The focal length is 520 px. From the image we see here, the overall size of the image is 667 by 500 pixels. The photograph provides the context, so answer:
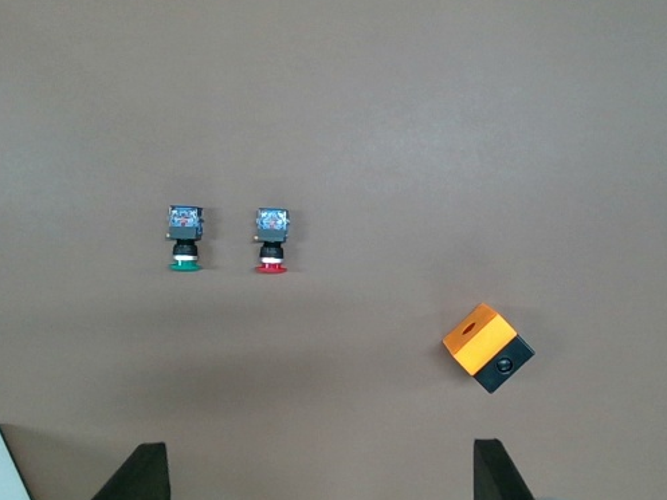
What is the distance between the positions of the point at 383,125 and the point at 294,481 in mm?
478

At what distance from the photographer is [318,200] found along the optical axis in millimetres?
651

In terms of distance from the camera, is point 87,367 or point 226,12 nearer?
point 226,12

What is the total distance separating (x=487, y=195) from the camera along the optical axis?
0.642 metres

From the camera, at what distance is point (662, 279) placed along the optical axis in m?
0.643

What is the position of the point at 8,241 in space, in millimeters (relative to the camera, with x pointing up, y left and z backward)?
(10, 410, -669)

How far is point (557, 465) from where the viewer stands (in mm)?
670

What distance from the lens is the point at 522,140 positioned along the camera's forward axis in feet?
2.083

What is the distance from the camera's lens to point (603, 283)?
64.6 cm

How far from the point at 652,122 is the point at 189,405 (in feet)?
2.258

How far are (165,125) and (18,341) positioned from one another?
33.9cm

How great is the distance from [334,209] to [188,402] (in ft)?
1.034

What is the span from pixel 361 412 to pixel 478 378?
0.168 metres

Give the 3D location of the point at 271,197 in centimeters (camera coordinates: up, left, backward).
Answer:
(6.5, 7.6, -65.3)

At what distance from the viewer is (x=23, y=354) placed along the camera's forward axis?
0.681 metres

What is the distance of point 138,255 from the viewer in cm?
66.5

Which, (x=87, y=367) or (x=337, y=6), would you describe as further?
(x=87, y=367)

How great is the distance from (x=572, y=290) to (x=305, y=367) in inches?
14.04

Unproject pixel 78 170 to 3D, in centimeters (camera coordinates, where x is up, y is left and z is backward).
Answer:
(9.8, 31.6, -65.8)

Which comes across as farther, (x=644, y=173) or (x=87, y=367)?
(x=87, y=367)

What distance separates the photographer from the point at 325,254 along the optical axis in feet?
2.153
